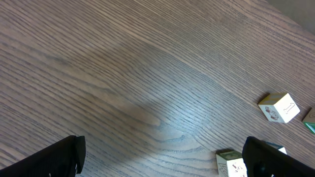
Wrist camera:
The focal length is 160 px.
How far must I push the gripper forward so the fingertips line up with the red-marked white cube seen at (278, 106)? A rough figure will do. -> 0.11 m
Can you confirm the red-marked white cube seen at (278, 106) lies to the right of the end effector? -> yep
